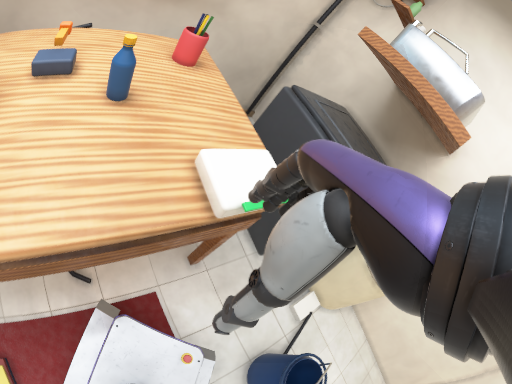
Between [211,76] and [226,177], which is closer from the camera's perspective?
[226,177]

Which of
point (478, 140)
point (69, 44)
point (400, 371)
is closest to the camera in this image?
point (69, 44)

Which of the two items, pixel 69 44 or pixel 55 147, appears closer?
pixel 55 147

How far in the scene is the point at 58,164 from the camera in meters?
0.308

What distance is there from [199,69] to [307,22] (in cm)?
131.3

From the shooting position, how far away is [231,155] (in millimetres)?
516

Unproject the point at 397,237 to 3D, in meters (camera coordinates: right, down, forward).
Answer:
(0.061, 0.020, 0.079)

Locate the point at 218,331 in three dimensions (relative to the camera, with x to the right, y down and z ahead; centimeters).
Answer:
(-4.1, 15.3, 20.3)

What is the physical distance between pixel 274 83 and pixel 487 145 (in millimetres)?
1925

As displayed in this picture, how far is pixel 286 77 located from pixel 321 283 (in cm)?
182.7

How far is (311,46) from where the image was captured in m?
1.630

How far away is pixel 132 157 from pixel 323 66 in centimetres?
175.4

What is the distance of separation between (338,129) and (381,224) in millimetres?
1070

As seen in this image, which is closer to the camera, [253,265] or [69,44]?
[69,44]

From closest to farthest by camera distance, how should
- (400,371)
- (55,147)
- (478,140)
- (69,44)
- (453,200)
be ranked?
(453,200) → (55,147) → (69,44) → (478,140) → (400,371)

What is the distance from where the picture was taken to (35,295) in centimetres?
55.6

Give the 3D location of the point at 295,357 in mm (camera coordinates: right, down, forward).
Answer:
(186, 779, 810)

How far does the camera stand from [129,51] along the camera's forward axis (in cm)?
37.9

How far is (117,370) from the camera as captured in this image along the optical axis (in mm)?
461

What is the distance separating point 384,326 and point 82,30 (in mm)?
2714

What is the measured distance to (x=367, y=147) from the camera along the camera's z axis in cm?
123.3

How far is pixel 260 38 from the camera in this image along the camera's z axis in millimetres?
1446

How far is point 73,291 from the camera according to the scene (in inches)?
27.48
